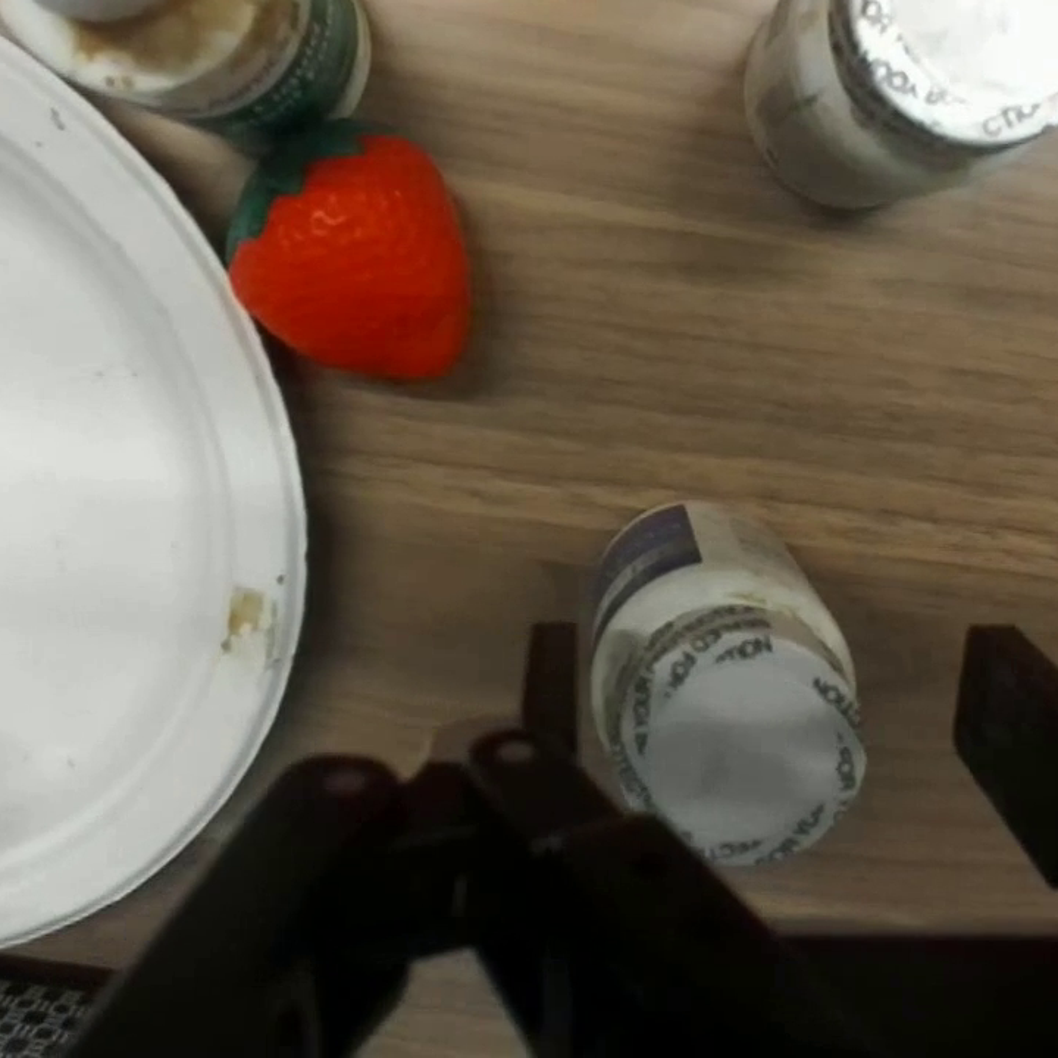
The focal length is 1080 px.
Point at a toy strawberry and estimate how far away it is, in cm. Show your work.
Position in the image: (347, 254)
Opposite edges: (232, 222), (467, 269)
Apparent span = sqrt((467 - 232)**2 + (269 - 222)**2) = 240 px
Physical span ~ 4.3 cm
Depth = focal length * physical span / apparent span = 1080 * 4.3 / 240 = 19.4 cm
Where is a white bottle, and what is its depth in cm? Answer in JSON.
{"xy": [720, 678], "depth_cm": 16.4}
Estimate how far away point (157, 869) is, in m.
0.248
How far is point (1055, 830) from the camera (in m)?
0.134
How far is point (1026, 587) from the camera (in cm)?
24.7
